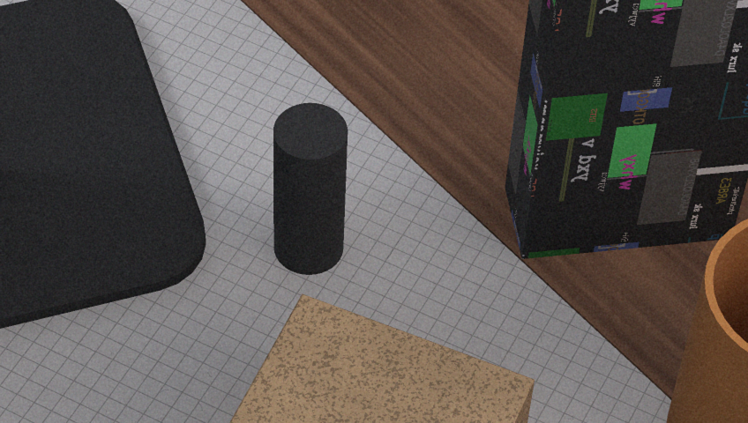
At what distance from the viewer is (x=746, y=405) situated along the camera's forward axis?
76.7 centimetres

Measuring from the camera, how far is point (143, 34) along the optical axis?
96.7 cm

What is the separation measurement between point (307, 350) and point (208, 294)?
0.290 feet

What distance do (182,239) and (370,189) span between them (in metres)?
0.086

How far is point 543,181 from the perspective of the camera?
853 mm

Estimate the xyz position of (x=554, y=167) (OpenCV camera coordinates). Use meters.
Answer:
(0.071, -0.017, 0.847)

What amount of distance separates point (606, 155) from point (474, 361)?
0.105m

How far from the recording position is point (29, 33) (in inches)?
37.45

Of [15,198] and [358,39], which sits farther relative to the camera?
[358,39]

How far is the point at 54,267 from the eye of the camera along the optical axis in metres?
0.871

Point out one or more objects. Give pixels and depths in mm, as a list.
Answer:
- cylinder (309, 188): 841 mm

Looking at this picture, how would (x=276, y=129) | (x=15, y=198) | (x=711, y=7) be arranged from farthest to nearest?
(x=15, y=198) > (x=276, y=129) > (x=711, y=7)

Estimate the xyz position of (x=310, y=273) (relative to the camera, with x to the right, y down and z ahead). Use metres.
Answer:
(-0.026, 0.026, 0.885)

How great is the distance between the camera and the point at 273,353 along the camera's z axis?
80.1cm

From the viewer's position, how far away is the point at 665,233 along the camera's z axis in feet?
2.929

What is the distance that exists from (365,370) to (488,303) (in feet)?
0.323

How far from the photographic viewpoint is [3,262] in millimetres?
872

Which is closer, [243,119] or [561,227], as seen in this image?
[561,227]
